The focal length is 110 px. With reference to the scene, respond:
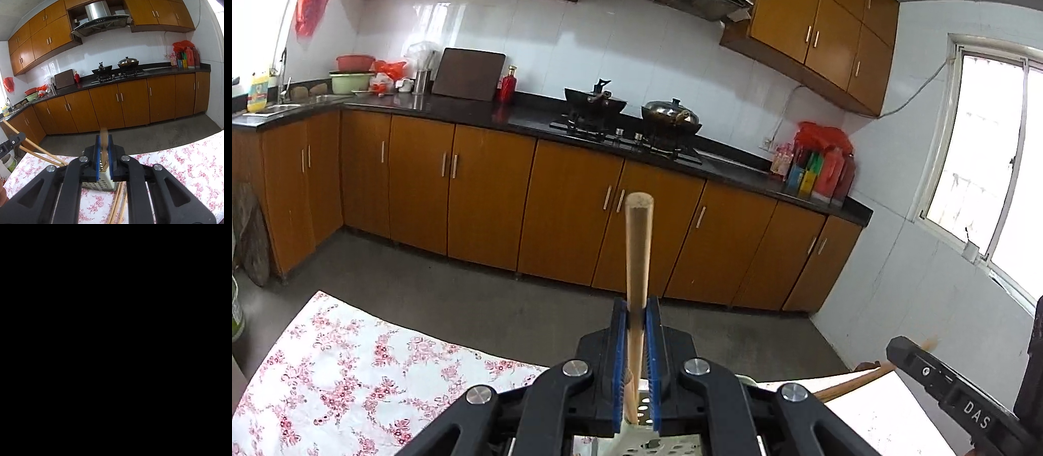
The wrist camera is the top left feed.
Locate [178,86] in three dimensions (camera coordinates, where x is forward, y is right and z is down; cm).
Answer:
(119.6, 91.2, -33.9)

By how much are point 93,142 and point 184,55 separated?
2.059 m

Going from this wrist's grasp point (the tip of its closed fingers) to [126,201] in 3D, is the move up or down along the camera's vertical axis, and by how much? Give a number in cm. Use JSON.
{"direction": "down", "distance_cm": 22.7}

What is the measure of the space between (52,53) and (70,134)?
1483 mm

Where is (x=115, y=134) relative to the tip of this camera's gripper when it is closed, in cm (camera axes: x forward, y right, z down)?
(140.8, 5.9, 29.3)

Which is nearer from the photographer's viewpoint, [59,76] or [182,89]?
[182,89]

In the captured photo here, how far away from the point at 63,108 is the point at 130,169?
1.574 meters

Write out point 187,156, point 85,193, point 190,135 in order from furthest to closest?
point 190,135 > point 187,156 > point 85,193

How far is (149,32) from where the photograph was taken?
4.441 feet

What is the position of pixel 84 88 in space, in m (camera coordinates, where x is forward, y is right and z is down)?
(1.317, -0.350, -0.301)

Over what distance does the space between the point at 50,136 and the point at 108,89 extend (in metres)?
1.461

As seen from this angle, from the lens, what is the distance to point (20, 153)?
1.211m

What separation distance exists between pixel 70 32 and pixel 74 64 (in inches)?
25.53

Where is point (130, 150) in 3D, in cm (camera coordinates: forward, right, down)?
(118.8, 22.4, 46.1)

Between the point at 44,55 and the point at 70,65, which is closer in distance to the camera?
the point at 44,55

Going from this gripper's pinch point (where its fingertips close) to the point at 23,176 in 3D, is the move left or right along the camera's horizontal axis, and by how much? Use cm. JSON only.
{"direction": "left", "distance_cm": 42.1}

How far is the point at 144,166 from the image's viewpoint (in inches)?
2.78

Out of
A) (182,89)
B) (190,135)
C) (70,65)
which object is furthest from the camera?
(70,65)

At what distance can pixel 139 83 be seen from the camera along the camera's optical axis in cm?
123.6

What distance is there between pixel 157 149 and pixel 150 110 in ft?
1.757

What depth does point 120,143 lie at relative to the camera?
1.345 m

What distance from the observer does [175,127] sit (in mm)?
1336

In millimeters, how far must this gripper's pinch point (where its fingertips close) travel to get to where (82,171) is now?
65

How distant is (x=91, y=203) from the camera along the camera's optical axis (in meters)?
0.233

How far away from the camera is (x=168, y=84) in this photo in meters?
1.207

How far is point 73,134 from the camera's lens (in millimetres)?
1717

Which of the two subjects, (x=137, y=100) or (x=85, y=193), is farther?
(x=137, y=100)
